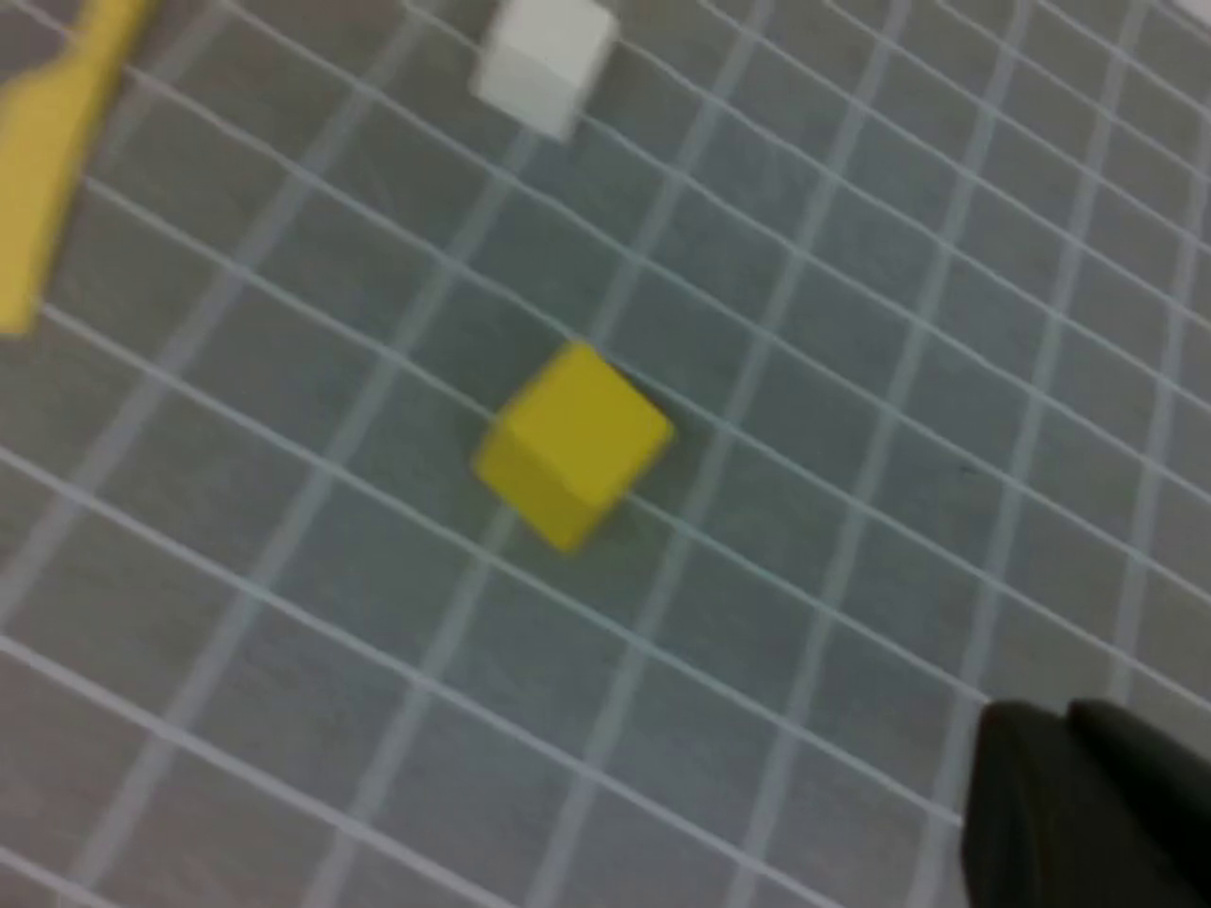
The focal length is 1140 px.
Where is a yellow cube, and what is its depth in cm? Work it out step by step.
Location: (572, 441)
Edge pixels: (513, 508), (627, 381)
Size in pixels = sqrt((627 - 513)^2 + (508 - 381)^2) = 171 px
True size: about 4.7 cm
Depth = focal length * true size / size in pixels = 1140 * 4.7 / 171 = 31.3 cm
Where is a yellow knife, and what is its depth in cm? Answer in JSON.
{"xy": [48, 142], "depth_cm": 31.3}
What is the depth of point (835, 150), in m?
0.418
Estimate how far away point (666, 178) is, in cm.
38.6
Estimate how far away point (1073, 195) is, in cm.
45.6
